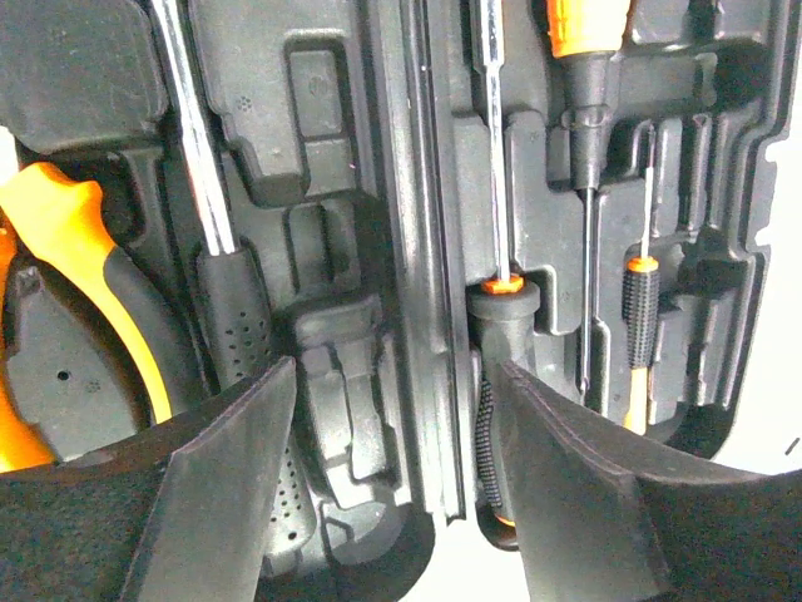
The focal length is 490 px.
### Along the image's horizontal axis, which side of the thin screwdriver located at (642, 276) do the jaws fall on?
left

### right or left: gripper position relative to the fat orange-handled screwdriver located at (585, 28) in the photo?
left

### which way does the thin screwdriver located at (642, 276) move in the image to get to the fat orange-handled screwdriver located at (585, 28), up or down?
up

